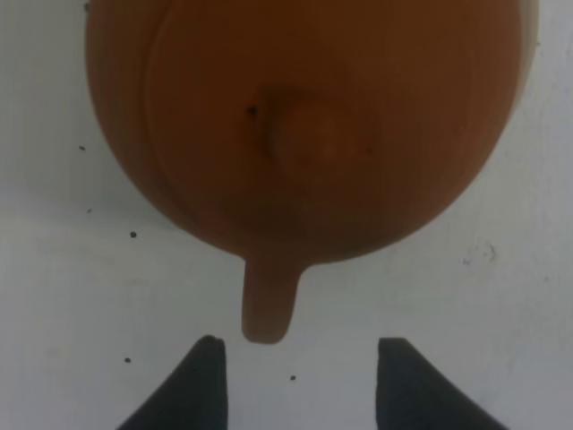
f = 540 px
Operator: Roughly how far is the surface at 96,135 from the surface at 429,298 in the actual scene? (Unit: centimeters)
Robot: approximately 12.8 cm
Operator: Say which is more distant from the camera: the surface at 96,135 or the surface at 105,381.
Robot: the surface at 105,381
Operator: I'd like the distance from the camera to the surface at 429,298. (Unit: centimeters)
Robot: approximately 20.0 cm
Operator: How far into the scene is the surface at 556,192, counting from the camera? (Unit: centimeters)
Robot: approximately 17.3 cm
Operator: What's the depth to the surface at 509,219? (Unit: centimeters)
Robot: approximately 17.9 cm
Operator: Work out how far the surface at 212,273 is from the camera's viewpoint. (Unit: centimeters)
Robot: approximately 19.7 cm
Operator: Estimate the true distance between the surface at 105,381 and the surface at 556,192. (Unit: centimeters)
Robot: approximately 18.9 cm
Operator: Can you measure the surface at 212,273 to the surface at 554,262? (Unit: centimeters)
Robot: approximately 11.9 cm
